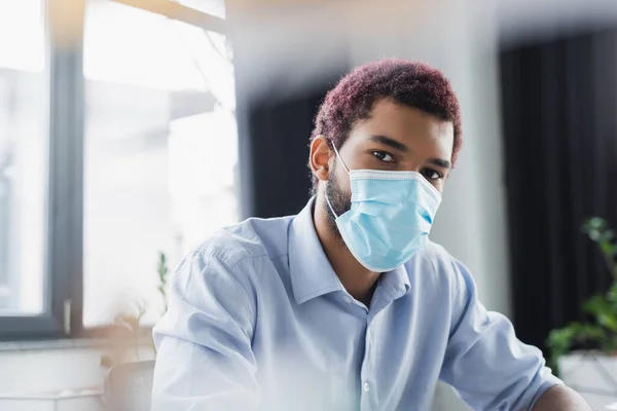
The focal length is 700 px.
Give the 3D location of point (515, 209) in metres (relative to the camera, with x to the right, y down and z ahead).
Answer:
(0.71, 0.01, 2.39)

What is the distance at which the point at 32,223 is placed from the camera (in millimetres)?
1468

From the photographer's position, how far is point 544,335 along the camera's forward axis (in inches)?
93.7

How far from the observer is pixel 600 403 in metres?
1.74

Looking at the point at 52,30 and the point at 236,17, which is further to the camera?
the point at 236,17

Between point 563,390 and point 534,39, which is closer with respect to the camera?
point 563,390

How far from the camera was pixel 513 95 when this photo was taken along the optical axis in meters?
2.39

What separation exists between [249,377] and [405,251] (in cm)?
32

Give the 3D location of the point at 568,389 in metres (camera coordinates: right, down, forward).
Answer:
(0.39, 0.28, 1.05)

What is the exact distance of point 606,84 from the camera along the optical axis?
2285 millimetres

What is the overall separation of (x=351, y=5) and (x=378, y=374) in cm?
55

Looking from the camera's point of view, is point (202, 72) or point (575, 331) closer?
point (202, 72)

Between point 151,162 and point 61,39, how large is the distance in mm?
785

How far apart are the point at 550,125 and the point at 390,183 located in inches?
60.5

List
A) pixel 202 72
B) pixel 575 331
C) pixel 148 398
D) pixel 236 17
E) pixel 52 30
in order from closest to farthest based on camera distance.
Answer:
1. pixel 52 30
2. pixel 236 17
3. pixel 148 398
4. pixel 202 72
5. pixel 575 331

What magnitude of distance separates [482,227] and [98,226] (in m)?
0.91

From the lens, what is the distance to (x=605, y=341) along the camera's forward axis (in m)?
2.13

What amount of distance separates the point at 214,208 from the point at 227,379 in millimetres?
1002

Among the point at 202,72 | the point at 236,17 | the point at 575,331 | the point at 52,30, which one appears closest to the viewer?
the point at 52,30

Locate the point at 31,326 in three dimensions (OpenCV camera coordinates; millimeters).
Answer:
(-429, 187, 1085)

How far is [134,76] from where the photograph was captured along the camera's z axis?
135 centimetres

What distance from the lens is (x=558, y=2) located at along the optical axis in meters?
1.73

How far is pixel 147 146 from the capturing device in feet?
4.62
